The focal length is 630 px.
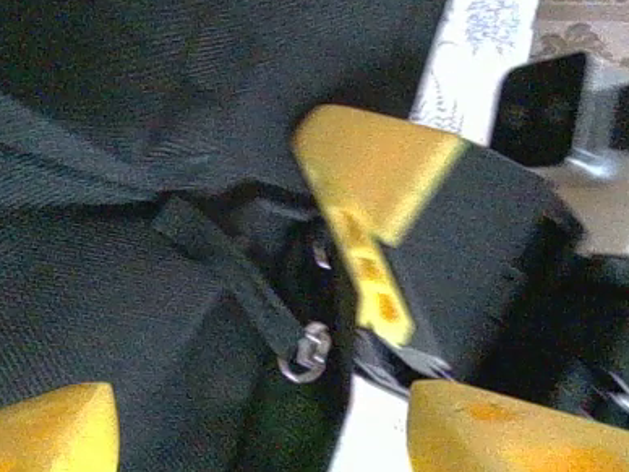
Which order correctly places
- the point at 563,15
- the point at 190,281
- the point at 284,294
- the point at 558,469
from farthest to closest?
the point at 563,15
the point at 284,294
the point at 190,281
the point at 558,469

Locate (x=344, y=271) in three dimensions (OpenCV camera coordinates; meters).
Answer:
(0.008, 0.010, 0.177)

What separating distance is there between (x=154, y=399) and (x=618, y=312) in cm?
11.5

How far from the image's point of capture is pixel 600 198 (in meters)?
0.212

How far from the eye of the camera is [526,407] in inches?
3.32

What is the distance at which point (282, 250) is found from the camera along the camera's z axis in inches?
6.78

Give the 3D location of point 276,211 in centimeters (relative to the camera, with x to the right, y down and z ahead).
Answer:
(-1.0, -0.7, 16.9)

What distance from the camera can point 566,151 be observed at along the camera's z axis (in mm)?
208

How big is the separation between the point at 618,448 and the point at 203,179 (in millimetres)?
102

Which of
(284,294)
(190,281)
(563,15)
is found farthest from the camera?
(563,15)

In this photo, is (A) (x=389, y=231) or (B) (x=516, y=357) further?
(B) (x=516, y=357)

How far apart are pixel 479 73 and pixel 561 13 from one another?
0.188 metres

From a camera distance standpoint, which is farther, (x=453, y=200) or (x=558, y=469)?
(x=453, y=200)

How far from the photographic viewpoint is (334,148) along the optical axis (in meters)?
0.162

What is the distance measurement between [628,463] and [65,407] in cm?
6.6

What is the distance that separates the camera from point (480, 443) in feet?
0.246

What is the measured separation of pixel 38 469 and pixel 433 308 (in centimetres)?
11.0

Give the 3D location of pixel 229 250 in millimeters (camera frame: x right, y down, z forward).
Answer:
(-21, 3, 154)

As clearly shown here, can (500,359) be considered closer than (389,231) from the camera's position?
No

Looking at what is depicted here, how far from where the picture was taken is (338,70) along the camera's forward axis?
17.3cm

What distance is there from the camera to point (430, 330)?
16.1 cm

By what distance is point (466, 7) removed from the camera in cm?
45.4
